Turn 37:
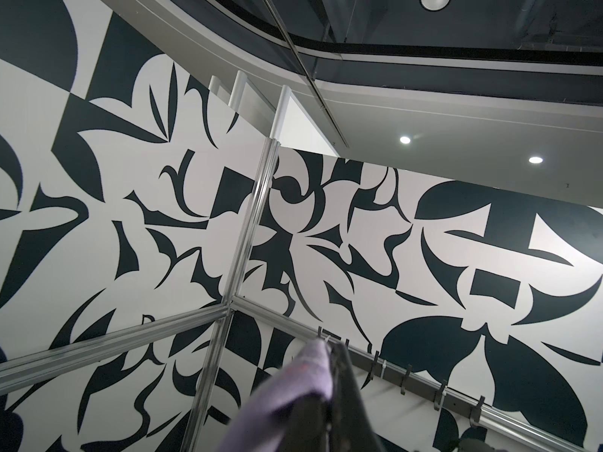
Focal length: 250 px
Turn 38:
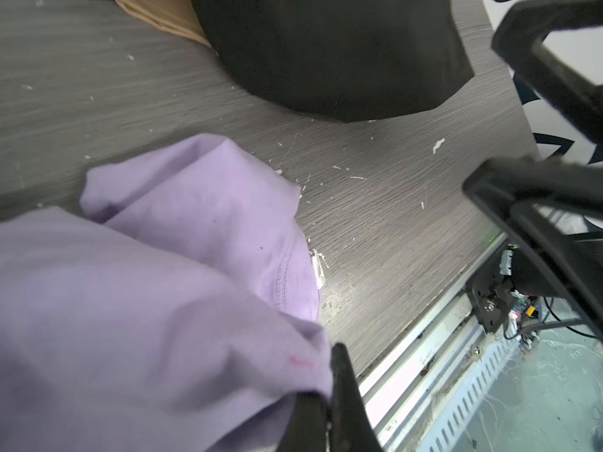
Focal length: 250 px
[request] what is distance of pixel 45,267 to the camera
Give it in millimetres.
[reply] 95
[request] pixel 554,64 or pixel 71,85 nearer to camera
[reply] pixel 554,64
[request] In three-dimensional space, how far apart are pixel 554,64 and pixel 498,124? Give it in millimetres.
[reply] 394
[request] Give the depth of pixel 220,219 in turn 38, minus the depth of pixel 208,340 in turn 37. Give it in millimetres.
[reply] -681
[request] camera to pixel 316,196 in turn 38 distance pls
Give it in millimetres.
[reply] 243
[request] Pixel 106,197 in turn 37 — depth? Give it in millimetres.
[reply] 472
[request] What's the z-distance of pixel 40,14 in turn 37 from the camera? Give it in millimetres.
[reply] 348
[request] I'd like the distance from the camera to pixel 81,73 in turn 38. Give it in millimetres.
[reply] 184
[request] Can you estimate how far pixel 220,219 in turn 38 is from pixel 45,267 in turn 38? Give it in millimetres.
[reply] 66
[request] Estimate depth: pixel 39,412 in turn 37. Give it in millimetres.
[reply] 482
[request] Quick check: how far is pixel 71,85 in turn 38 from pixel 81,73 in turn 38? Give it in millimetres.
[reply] 11
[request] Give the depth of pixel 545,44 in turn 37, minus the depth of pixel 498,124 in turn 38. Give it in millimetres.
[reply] 1208
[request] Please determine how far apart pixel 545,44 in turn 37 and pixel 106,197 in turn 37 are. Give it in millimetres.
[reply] 2653
